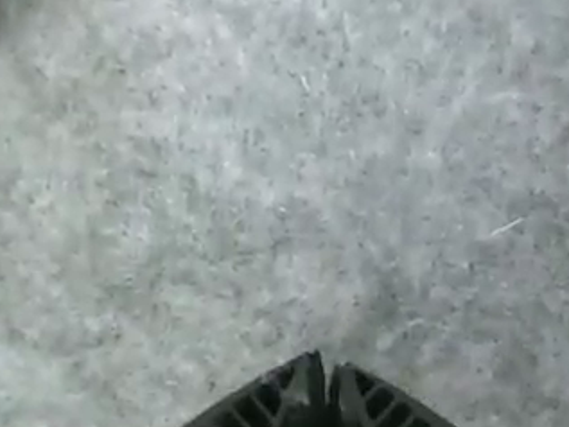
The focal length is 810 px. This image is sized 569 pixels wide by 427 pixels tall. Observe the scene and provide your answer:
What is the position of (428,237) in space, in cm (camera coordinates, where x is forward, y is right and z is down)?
(15.5, 2.8, 0.5)

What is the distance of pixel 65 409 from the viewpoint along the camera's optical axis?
5.83 inches

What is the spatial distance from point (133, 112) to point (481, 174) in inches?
2.68

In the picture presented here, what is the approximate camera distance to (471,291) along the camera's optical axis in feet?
0.500

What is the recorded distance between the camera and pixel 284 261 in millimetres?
154

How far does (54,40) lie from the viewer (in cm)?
16.2

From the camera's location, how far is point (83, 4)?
164 mm

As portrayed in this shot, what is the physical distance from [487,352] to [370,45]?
6.5 centimetres

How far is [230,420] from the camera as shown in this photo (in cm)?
11.5

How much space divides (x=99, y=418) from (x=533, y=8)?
0.117 metres

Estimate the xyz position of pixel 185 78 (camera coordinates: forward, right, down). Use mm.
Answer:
(161, -19, -26)

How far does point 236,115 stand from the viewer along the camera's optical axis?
0.160 metres

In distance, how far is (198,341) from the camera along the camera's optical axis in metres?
0.151

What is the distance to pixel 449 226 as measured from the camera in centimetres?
15.5

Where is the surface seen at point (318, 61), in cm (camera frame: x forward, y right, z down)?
(16.2, 0.7, -3.0)

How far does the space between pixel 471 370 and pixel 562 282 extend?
2.5 cm
